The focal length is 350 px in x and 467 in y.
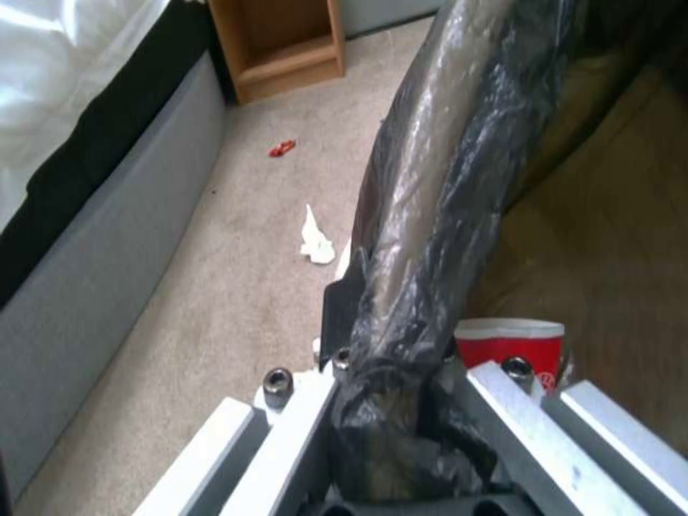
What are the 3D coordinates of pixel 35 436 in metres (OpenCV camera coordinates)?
(-0.482, 0.208, 0.543)

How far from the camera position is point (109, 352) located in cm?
65.4

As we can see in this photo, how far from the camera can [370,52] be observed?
4.328 feet

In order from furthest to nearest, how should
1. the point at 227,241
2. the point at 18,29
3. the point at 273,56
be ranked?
the point at 273,56 > the point at 227,241 > the point at 18,29

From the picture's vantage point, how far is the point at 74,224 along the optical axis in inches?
24.17

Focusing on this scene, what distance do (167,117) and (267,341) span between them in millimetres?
521

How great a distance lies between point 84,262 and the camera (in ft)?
2.02

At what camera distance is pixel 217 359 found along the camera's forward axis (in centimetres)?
60.1

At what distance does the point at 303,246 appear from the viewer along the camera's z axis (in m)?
0.72

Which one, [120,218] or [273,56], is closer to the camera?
[120,218]

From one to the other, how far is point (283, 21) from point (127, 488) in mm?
1302

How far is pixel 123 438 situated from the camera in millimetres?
548

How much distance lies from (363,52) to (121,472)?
1238mm

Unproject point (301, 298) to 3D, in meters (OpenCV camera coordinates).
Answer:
(-0.075, 0.052, 0.640)

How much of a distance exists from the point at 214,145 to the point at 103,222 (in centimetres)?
42.5

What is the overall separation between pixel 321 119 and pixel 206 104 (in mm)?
330

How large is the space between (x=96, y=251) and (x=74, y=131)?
0.540 ft

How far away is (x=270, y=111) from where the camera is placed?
3.895ft

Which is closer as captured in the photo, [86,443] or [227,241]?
[86,443]

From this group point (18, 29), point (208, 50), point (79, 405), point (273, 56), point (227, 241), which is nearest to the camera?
point (18, 29)

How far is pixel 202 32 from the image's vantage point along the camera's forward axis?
1.04 metres

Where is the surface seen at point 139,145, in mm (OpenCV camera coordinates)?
(-445, -189, 761)

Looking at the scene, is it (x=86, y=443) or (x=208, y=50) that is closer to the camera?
(x=86, y=443)
